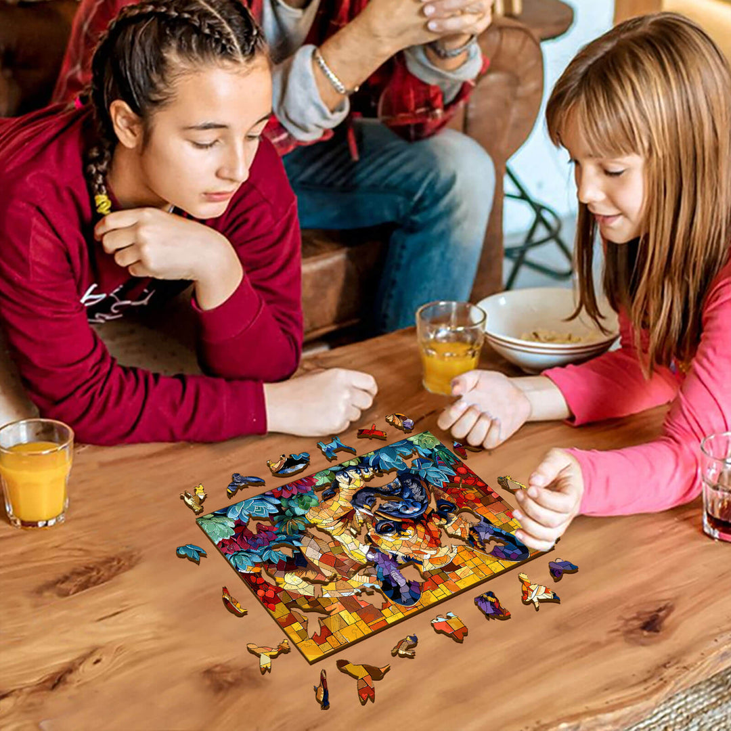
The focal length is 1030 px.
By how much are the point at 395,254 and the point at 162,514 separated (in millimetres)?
1035

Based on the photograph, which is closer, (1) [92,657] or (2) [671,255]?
(1) [92,657]

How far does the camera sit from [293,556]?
112 cm

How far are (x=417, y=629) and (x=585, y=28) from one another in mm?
2742

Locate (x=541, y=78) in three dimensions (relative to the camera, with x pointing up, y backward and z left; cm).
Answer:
(65, -233, -40)

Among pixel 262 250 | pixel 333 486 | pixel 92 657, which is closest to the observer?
pixel 92 657

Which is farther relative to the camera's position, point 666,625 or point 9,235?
point 9,235

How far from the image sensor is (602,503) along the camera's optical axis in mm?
1152

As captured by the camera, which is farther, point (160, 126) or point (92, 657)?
point (160, 126)

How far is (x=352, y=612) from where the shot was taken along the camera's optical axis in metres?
1.03

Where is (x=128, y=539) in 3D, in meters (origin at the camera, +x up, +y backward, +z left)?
(-0.20, -1.15, 0.26)

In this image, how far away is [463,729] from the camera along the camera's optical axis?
90 centimetres

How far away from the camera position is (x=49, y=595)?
106 cm

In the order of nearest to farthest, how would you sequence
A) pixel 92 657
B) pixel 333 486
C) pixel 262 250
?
1. pixel 92 657
2. pixel 333 486
3. pixel 262 250

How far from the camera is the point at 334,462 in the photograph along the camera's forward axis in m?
1.30

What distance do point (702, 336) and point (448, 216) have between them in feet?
3.01

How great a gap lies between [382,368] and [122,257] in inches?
16.5

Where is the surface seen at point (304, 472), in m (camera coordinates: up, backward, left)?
(-0.13, -1.27, 0.08)

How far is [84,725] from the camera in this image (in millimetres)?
906

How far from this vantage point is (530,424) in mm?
1378

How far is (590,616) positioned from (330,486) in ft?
1.16

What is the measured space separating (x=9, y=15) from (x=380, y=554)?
1.40 meters

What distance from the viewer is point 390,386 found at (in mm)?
1484
